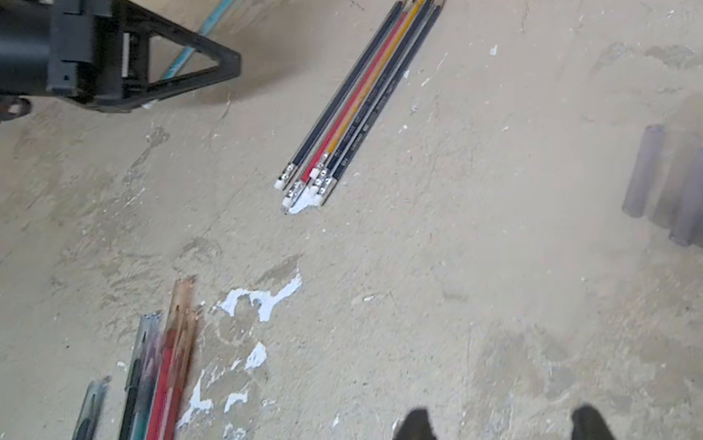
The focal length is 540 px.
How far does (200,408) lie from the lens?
375mm

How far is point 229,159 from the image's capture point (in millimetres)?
481

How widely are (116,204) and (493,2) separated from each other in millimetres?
367

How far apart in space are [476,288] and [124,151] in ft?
1.374

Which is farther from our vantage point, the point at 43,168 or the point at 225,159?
the point at 43,168

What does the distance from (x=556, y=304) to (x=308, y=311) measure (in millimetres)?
156

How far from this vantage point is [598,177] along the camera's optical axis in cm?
26.7

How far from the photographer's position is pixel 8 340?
53.9 cm

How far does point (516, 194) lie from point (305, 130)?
0.197 meters

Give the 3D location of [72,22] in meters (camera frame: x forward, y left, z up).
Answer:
(0.362, 0.158, 0.112)

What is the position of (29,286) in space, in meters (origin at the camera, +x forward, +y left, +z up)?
(0.564, 0.259, -0.045)

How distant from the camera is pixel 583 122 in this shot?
0.286 m

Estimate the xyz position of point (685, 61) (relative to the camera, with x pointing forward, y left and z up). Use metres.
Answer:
(0.260, -0.185, 0.080)

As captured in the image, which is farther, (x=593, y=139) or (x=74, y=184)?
(x=74, y=184)

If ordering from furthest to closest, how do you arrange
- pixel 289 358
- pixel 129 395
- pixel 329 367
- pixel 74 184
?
pixel 74 184 → pixel 129 395 → pixel 289 358 → pixel 329 367

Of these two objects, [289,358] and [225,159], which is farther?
[225,159]

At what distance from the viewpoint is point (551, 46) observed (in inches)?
12.77

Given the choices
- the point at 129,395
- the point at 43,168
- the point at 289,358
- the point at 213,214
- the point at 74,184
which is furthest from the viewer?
the point at 43,168

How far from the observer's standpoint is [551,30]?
331 millimetres

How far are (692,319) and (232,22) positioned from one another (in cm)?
52.4

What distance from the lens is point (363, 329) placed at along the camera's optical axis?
323mm

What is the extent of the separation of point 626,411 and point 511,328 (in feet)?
0.211

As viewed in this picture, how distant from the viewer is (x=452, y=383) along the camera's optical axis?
0.904ft
